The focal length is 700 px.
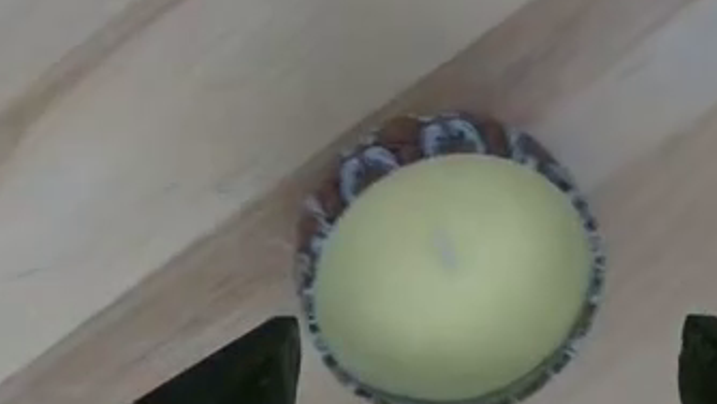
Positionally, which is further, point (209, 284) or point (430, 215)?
point (209, 284)

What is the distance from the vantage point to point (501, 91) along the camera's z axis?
0.156m

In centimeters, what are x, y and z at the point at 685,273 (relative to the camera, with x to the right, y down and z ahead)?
(8.5, 1.9, 17.2)

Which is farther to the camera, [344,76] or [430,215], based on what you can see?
[344,76]

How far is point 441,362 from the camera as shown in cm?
14.6

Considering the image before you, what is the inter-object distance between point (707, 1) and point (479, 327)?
89 millimetres

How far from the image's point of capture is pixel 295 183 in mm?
161

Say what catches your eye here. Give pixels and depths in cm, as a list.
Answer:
- patterned tin [451,278]: 13.9 cm

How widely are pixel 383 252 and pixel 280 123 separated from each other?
4.1 cm

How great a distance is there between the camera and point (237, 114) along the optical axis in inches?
6.14

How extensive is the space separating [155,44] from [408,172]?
0.205 feet

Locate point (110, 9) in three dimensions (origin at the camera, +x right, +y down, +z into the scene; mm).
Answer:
(-51, -40, 148)

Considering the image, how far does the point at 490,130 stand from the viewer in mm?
131

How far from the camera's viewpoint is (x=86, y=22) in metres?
0.149

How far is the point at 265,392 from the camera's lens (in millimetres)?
89

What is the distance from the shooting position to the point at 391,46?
0.152 m

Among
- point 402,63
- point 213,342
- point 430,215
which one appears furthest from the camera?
point 213,342

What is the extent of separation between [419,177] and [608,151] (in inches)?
2.26
